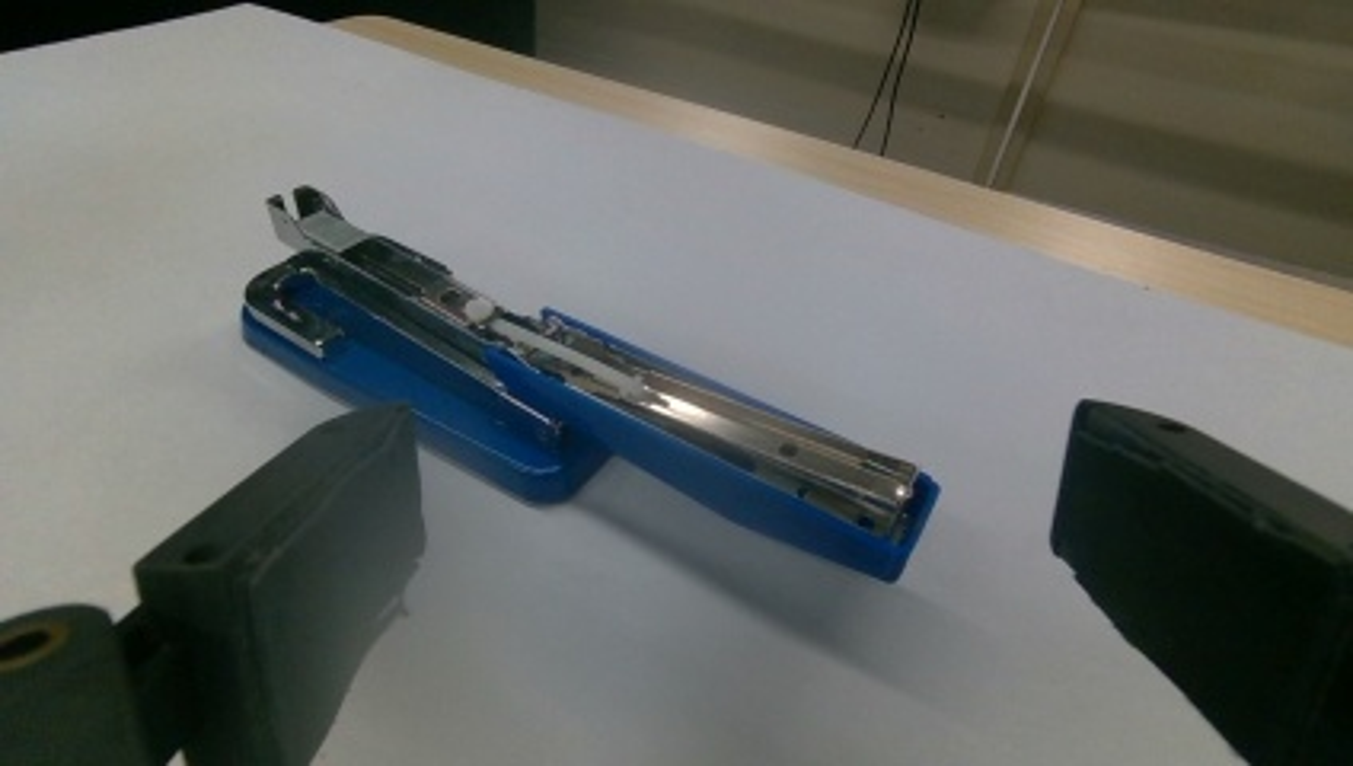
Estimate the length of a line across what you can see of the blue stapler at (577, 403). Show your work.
Physical span ≈ 4.6 cm
Endpoints: (533, 500), (608, 337)
Span in pixels = sqrt((608 - 533)^2 + (500 - 337)^2) = 179 px
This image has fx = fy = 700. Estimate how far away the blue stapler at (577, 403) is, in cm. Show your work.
Depth = focal length * physical span / span in pixels = 700 * 4.6 / 179 = 18.0 cm
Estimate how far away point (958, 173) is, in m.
1.34
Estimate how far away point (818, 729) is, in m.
0.14
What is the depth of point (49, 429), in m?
0.19
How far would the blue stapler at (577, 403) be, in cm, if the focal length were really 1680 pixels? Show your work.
Depth = focal length * physical span / span in pixels = 1680 * 4.6 / 179 = 43.2 cm
